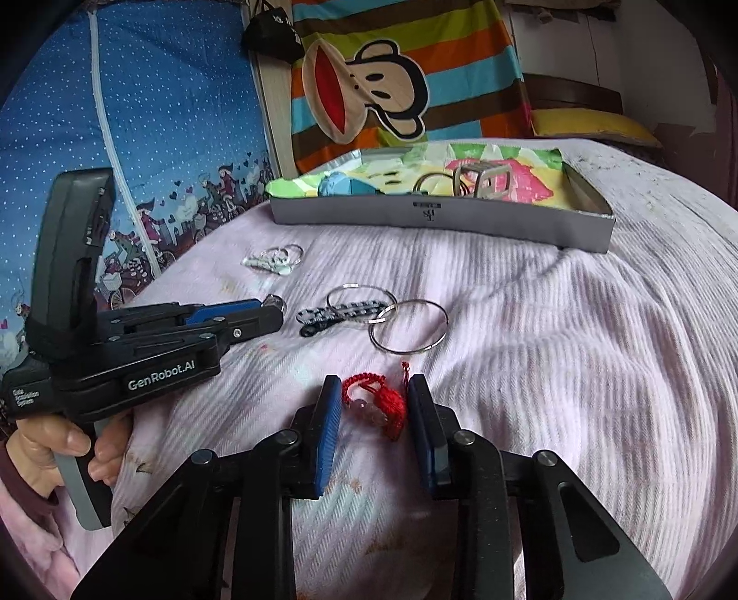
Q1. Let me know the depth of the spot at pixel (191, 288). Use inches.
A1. 8.1

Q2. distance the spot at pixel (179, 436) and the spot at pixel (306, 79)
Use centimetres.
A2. 168.1

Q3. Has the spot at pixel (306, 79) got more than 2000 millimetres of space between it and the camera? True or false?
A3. False.

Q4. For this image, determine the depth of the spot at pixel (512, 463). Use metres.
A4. 0.064

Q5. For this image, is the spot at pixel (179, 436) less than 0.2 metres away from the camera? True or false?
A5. True.

